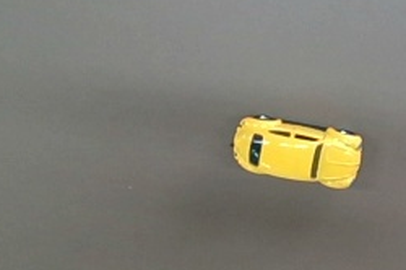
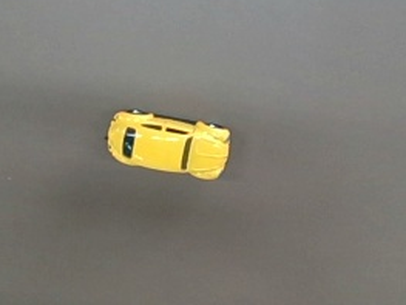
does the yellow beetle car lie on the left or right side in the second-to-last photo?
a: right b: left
a
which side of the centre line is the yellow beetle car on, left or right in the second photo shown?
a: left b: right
a
